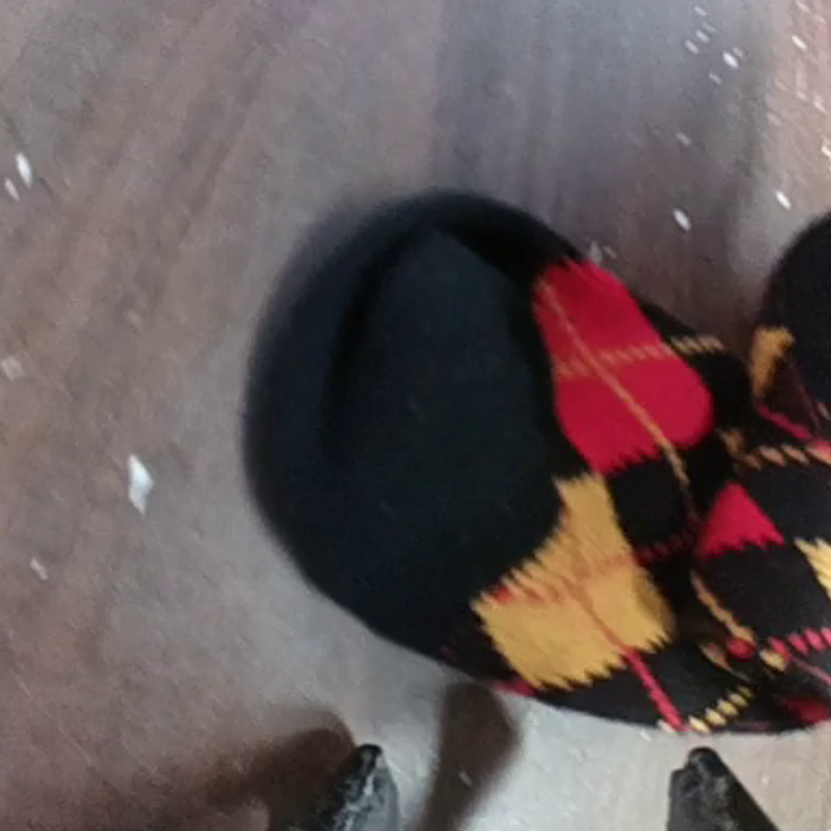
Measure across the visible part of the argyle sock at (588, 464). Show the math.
Real size ≈ 7.4 cm
Opposite edges: (582, 709), (594, 267)
Apparent size = √((594 − 582)² + (709 − 267)²) = 442 px
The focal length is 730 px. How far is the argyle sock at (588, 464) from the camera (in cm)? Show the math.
Distance from the camera = focal length × real size ÷ apparent size = 730 × 7.4 ÷ 442 = 12.2 cm
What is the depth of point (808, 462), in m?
0.120
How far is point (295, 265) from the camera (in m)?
0.104
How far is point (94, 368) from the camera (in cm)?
8.6
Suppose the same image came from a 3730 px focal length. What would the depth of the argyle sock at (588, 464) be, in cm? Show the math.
Distance from the camera = focal length × real size ÷ apparent size = 3730 × 7.4 ÷ 442 = 62.4 cm
